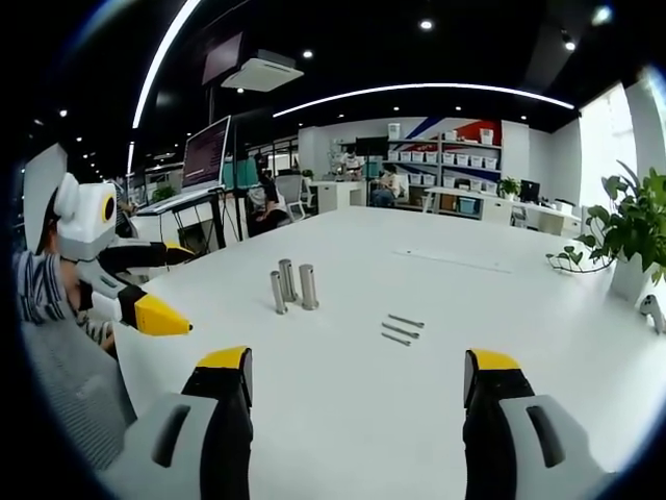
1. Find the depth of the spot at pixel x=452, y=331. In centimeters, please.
25.3 cm.
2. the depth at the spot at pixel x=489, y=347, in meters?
0.214 m.
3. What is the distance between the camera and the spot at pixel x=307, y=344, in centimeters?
24.4 cm.
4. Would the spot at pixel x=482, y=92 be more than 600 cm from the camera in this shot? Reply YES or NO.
NO.
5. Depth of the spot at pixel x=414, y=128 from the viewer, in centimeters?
481.9 cm.
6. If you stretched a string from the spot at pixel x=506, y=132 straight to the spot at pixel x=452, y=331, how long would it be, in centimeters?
554.9 cm.
